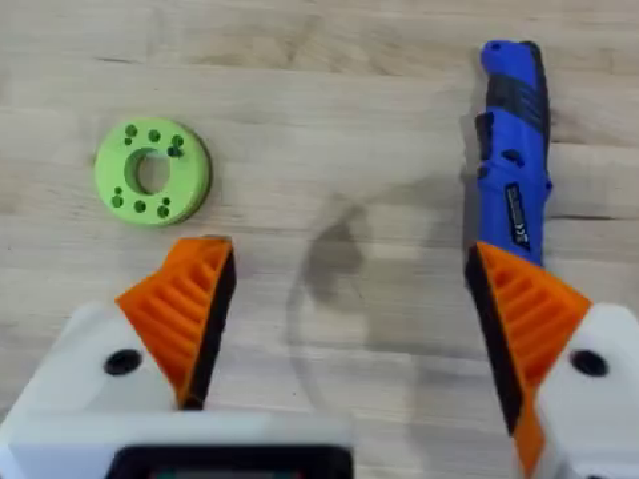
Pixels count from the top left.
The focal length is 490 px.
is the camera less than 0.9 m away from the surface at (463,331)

yep

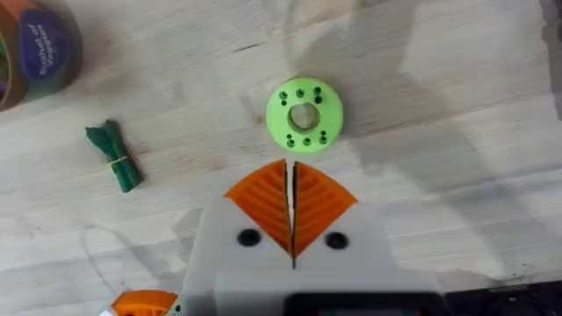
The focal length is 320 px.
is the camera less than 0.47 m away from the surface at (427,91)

yep

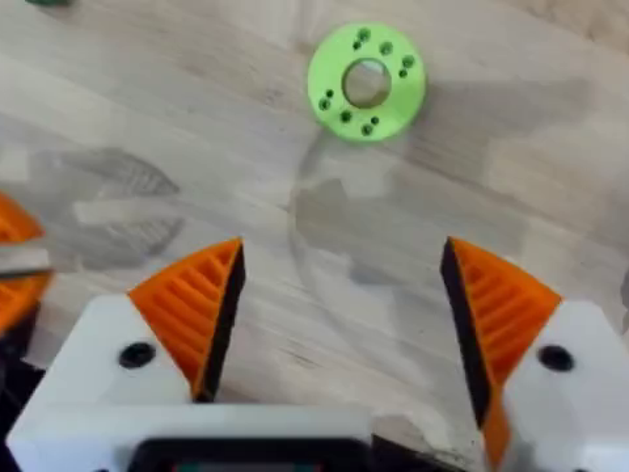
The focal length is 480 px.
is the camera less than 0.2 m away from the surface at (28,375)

nope

